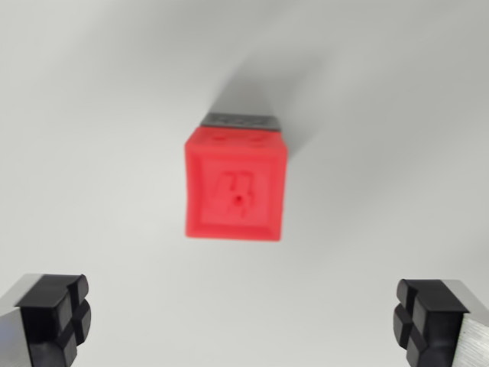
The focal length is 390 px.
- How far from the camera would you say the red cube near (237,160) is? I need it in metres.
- 0.203 metres
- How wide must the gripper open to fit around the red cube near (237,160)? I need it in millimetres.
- 51 millimetres
